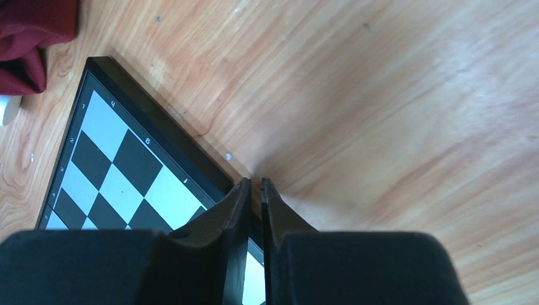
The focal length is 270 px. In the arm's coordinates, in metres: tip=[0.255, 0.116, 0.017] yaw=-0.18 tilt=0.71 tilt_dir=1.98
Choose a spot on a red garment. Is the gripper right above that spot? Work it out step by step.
Red garment: pixel (38, 21)
Going straight down, the gripper lands at: (259, 183)
Error right in the picture ≈ -0.126 m
Error up in the picture ≈ 0.087 m
Picture right, in the arm's axes = (cos(yaw), sin(yaw)) = (cos(-0.18), sin(-0.18)) = (0.984, -0.179)
Picture up, in the arm's axes = (-sin(yaw), cos(yaw)) = (0.179, 0.984)
Move = error right × picture right + error up × picture up = -0.126 × (0.984, -0.179) + 0.087 × (0.179, 0.984) = (-0.108, 0.108) m
New position = tip + move = (0.255, 0.116) + (-0.108, 0.108) = (0.147, 0.224) m
Distance to move = √((-0.108)² + 0.108²) = 0.153 m
Lined up (within 0.02 m)? 0.153 ≥ 0.02, so no
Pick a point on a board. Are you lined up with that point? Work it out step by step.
Board: pixel (135, 179)
Going straight down, the gripper lands at: (259, 183)
Error right in the picture ≈ -0.081 m
Error up in the picture ≈ -0.007 m
Picture right, in the arm's axes = (cos(yaw), sin(yaw)) = (cos(-0.18), sin(-0.18)) = (0.984, -0.179)
Picture up, in the arm's axes = (-sin(yaw), cos(yaw)) = (0.179, 0.984)
Move = error right × picture right + error up × picture up = -0.081 × (0.984, -0.179) + (-0.007) × (0.179, 0.984) = (-0.081, 0.008) m
New position = tip + move = (0.255, 0.116) + (-0.081, 0.008) = (0.174, 0.124) m
Distance to move = √((-0.081)² + 0.008²) = 0.081 m
Lined up (within 0.02 m)? 0.081 ≥ 0.02, so no
